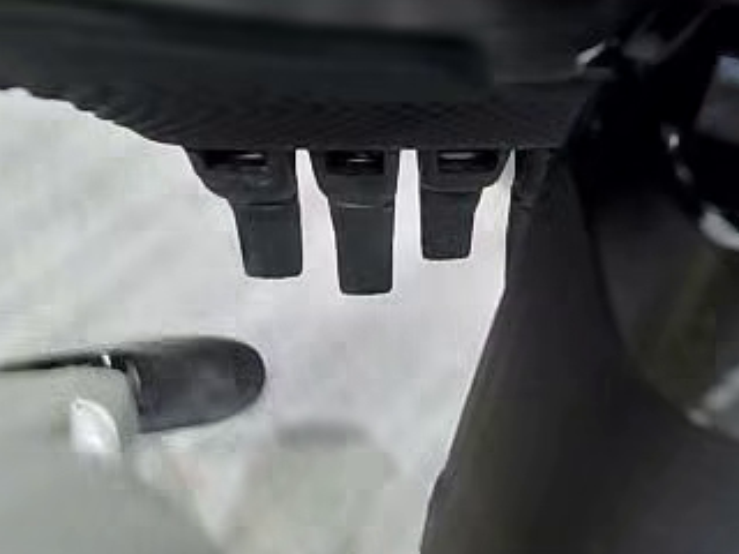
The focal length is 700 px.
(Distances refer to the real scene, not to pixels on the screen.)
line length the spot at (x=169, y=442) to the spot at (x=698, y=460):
59.4 centimeters
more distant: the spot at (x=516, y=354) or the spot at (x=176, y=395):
the spot at (x=176, y=395)
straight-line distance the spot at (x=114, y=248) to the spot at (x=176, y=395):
19.0 centimeters
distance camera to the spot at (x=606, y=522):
6.8 centimeters
